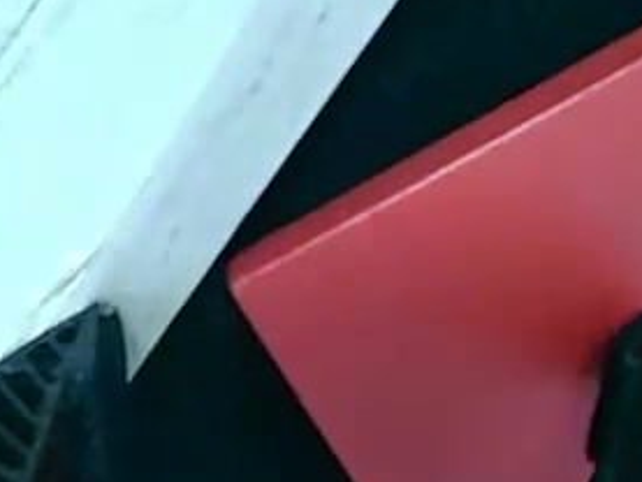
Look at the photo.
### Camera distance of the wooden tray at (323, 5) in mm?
112mm

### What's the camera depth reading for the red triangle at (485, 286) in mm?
125mm

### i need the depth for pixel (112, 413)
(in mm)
123mm

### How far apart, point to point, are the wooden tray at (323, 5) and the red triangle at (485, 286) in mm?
38mm

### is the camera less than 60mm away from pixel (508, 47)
Nope

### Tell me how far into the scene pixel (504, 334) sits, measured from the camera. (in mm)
128mm

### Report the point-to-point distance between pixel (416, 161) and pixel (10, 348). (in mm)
52mm

